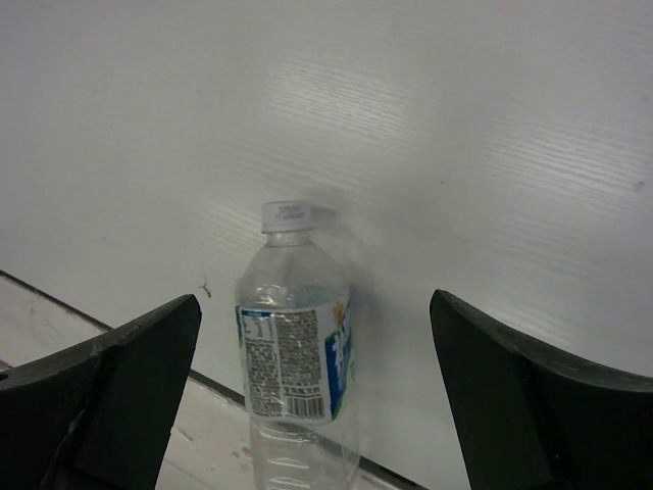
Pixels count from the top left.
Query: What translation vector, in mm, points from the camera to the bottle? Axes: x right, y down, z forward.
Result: (-19, 37, 219)
